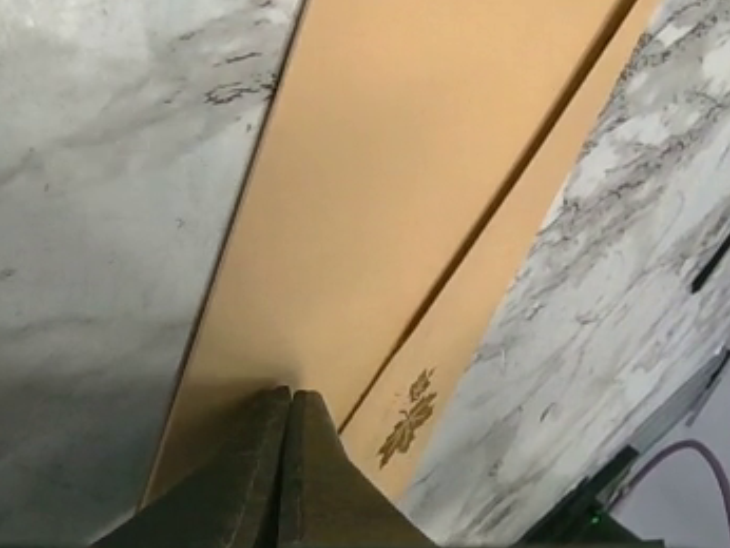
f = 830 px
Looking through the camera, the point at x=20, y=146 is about 3 in away.
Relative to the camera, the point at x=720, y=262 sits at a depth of 17 in.
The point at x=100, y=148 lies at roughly 4 in from the camera.
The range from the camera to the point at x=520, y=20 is 6 in.
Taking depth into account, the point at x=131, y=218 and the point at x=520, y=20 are 3 in apart.
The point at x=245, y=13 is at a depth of 4 in.
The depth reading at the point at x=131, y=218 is 4 in.
